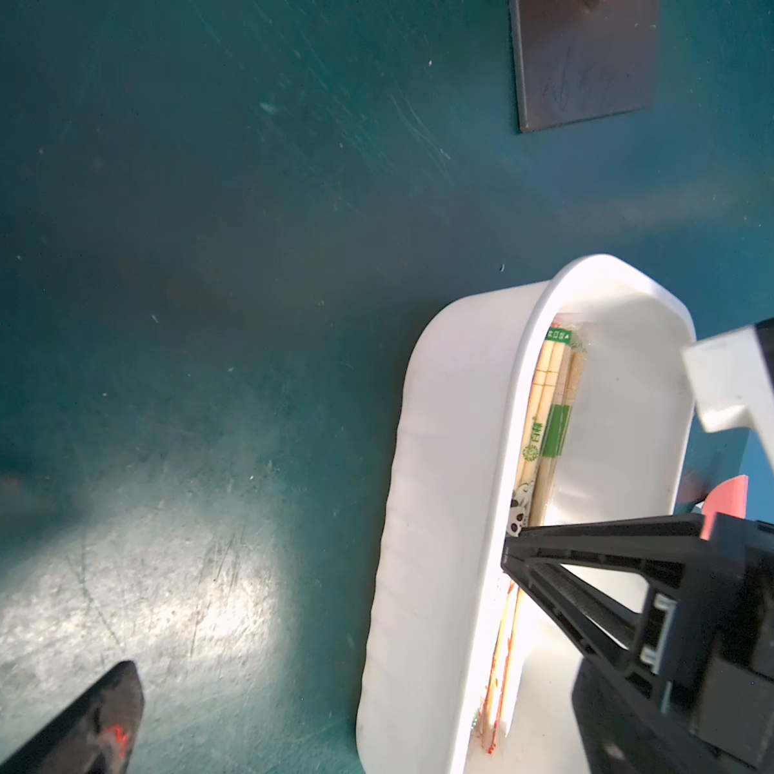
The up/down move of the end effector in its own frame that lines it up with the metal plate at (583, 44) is 14.1 cm up.
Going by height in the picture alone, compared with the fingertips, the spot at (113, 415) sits higher.
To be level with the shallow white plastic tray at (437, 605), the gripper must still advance 4.1 cm.
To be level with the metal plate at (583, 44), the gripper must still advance 20.3 cm.
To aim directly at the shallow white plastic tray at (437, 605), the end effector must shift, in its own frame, down.
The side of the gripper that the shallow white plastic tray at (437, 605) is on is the right.
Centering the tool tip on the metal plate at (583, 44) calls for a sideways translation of 11.0 cm right.
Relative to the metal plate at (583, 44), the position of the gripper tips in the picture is lower.
